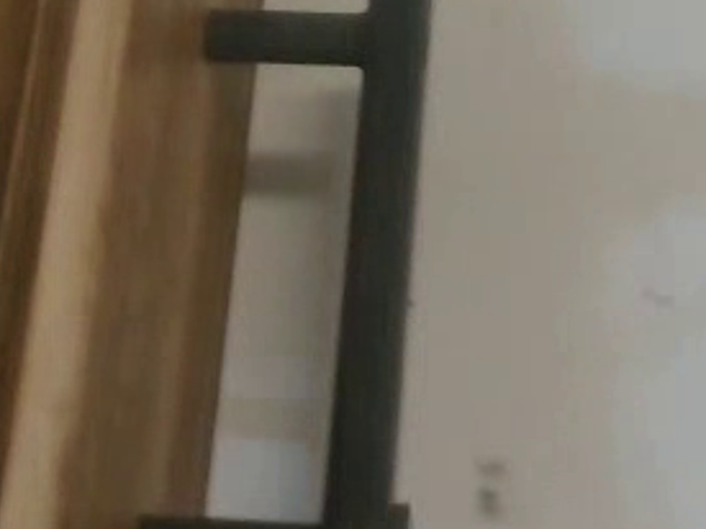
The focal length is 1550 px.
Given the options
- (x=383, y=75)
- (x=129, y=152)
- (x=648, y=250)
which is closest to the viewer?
(x=129, y=152)

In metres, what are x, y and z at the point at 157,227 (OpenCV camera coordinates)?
(-0.045, -0.009, 0.367)

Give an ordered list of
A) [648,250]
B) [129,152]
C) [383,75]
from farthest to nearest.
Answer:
[648,250] > [383,75] > [129,152]

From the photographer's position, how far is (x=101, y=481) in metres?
0.334

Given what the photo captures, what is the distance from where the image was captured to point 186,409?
396 millimetres

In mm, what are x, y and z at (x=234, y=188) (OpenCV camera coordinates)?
(-33, -21, 442)

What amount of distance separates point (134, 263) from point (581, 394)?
0.439ft

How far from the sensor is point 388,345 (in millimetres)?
380

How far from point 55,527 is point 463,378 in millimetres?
146

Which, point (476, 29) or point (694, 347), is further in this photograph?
point (476, 29)

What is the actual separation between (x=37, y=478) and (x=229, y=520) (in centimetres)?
8.2

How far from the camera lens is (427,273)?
435 mm

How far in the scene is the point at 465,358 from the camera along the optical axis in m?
0.425

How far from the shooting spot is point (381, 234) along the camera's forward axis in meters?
0.383

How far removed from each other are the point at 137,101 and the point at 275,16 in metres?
0.062

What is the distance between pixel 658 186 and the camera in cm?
43.4

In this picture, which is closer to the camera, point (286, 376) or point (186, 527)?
point (186, 527)

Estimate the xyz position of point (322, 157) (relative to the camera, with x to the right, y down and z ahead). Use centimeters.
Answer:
(-0.9, -3.1, 45.3)

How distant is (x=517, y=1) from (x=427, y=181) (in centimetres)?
6.3

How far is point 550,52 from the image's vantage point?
453 millimetres

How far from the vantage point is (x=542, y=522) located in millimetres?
407

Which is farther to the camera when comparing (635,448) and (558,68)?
(558,68)

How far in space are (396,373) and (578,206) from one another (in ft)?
0.282
